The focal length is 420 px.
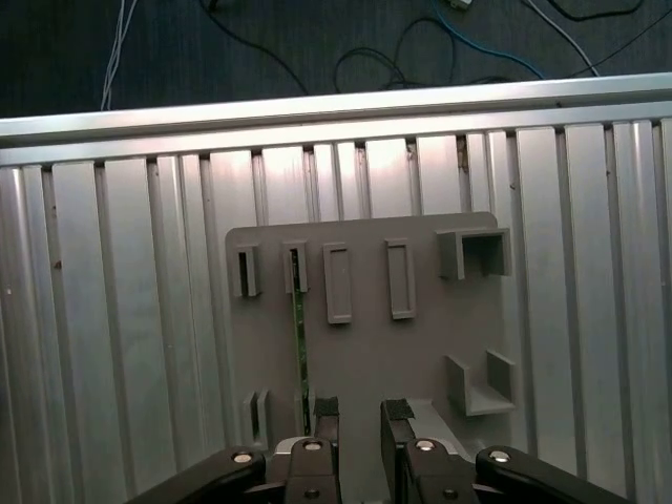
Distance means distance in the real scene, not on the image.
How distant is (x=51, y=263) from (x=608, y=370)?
0.445 metres

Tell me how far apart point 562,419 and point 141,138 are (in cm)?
39.8

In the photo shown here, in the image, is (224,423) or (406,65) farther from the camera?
(406,65)

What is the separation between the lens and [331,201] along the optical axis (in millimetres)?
320

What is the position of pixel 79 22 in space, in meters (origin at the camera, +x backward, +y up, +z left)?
(-1.127, 0.646, 0.698)

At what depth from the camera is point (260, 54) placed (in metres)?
1.132

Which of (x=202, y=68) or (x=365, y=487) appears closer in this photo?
(x=365, y=487)

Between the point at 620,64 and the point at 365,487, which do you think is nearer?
the point at 365,487

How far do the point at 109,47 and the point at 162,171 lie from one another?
1.073 meters

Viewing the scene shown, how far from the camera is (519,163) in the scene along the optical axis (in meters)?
0.325

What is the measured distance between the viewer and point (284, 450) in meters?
0.111

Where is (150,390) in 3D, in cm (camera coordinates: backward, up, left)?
(-31.6, -10.1, 14.1)

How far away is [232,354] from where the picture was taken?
12.54 inches

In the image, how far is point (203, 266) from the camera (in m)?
0.318

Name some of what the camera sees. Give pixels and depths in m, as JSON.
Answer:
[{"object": "grey fixture plate", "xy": [420, 347], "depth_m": 0.317}, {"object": "ribbed metal table", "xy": [126, 315], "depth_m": 0.315}]

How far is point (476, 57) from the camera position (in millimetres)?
1157

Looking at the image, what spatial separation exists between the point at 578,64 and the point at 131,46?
4.102 feet

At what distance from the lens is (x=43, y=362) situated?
0.313 metres
